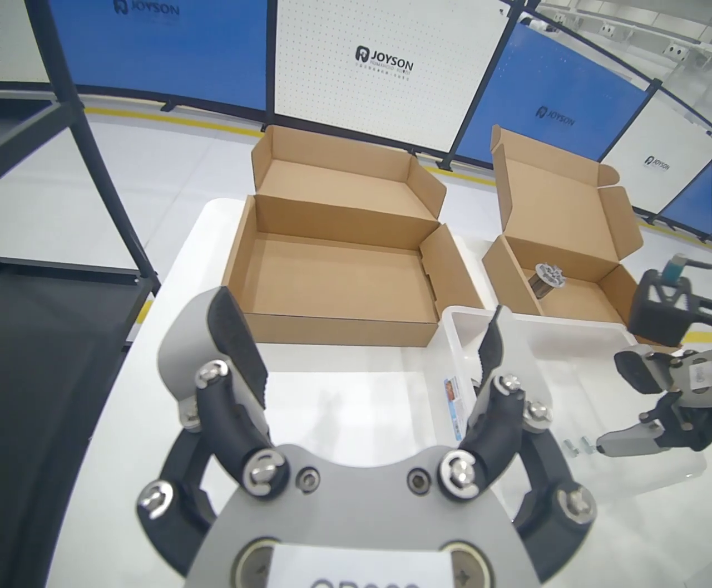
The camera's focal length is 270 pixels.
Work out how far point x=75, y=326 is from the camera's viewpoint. ~45.7 centimetres
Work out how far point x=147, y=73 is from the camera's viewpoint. ~150.6 centimetres
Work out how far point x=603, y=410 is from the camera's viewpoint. ~37.8 centimetres
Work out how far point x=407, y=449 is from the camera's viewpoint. ~28.6 centimetres
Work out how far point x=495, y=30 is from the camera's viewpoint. ~151.1 centimetres
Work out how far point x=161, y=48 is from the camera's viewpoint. ~142.0 centimetres
